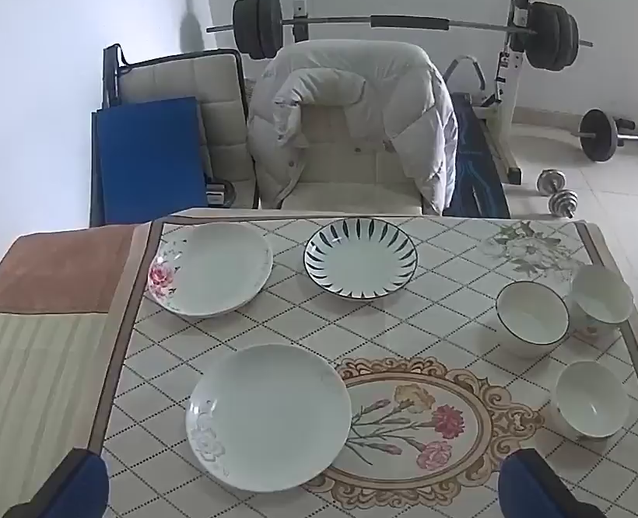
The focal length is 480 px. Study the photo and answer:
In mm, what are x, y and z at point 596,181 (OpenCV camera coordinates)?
(1397, -425, 2107)

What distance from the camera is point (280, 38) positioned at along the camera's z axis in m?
1.868

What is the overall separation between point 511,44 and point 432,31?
1.334ft

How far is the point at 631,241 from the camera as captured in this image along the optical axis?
180.6 centimetres

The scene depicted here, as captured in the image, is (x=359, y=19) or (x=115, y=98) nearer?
(x=115, y=98)

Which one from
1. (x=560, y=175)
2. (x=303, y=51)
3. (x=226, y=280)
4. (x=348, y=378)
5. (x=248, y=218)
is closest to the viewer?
(x=348, y=378)

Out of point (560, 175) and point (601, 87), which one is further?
point (601, 87)

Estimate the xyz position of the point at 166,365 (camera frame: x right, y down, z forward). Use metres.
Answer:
(-0.219, 0.150, 0.650)

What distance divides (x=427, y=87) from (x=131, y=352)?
0.968 m

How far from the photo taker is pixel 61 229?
1.066 meters

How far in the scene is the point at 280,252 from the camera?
2.625ft

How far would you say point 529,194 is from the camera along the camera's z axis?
202.5 cm

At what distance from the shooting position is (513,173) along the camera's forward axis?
207.4cm

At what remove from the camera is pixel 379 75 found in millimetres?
1191

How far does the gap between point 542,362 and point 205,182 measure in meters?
0.977

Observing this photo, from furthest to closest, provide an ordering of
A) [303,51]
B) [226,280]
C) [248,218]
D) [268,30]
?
1. [268,30]
2. [303,51]
3. [248,218]
4. [226,280]

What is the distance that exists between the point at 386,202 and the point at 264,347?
2.654 ft

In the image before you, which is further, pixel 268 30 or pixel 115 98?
pixel 268 30

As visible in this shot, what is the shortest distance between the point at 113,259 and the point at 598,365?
0.808 meters

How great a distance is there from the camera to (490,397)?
23.28 inches

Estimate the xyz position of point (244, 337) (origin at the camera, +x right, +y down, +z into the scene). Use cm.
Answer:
(-10.8, 11.4, 68.0)

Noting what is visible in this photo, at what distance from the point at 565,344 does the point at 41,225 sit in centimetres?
108.9

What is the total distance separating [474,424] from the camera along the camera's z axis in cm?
56.4
